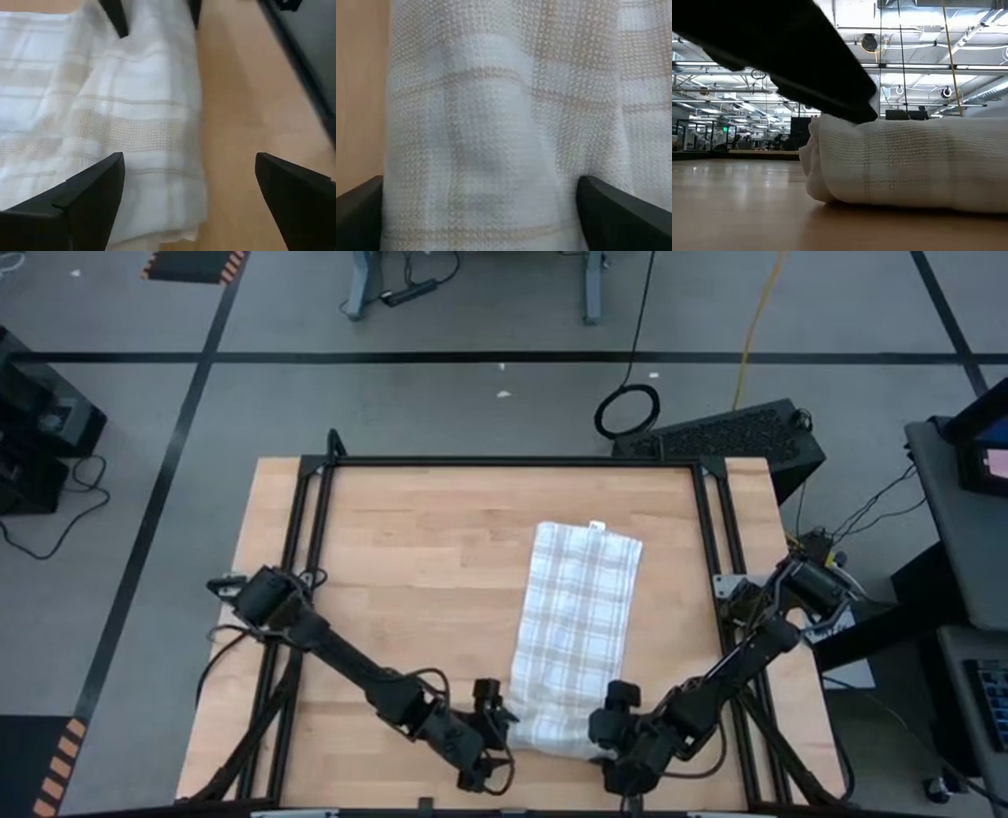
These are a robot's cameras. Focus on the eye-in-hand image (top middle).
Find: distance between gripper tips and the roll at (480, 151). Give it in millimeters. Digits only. 26
